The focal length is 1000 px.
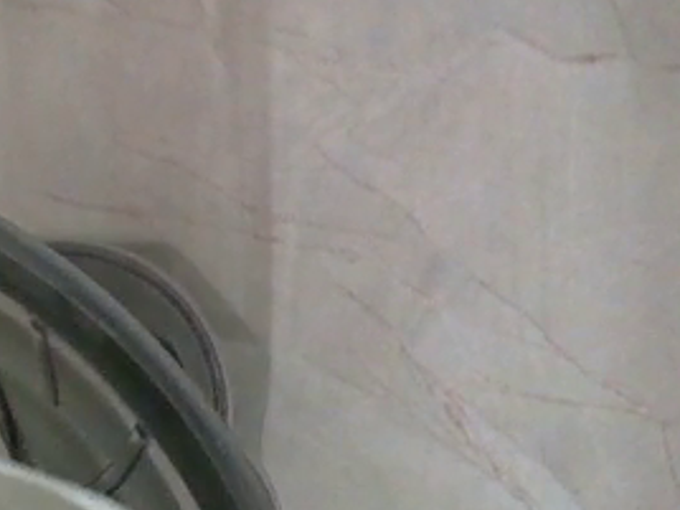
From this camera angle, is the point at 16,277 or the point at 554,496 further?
the point at 554,496

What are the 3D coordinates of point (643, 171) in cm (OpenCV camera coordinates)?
(7.1, -2.0, 25.1)

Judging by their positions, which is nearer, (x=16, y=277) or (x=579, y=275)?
(x=16, y=277)

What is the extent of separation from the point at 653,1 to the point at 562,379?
9.3 cm

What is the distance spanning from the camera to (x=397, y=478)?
250 millimetres

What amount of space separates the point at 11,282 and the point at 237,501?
0.024 metres

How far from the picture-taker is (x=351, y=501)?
0.818 feet

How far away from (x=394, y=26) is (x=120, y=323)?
0.183m

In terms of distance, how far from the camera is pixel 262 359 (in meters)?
0.247

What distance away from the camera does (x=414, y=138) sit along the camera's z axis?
24.8 cm

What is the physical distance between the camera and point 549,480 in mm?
252

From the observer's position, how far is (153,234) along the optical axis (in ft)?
0.804

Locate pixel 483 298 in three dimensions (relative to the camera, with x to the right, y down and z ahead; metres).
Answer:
(0.034, 0.010, 0.250)

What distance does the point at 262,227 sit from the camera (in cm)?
24.6

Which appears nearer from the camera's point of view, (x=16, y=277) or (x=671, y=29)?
(x=16, y=277)

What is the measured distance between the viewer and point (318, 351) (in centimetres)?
24.8

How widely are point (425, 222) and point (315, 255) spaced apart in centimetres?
2.8

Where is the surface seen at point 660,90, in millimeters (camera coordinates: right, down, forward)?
(76, -40, 251)

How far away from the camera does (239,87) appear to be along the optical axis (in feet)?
0.804

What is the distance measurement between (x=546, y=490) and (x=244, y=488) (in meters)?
0.187
